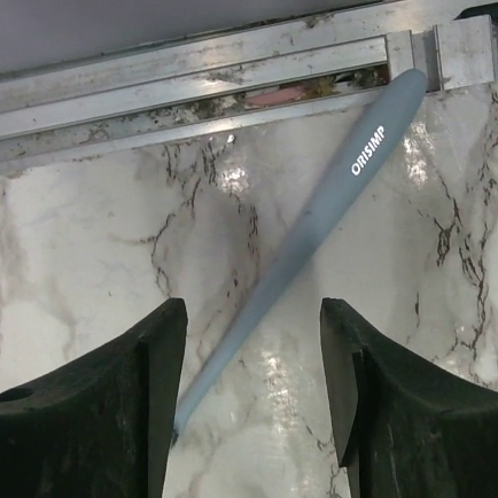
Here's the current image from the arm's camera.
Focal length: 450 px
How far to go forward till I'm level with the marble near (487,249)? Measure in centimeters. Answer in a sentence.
In the gripper's forward direction, the gap from the tips to the marble near (487,249) measures 2.5 centimetres.
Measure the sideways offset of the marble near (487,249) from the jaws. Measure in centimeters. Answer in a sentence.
Lining my fingers up with the marble near (487,249) takes a sideways move of 8.7 centimetres to the right.
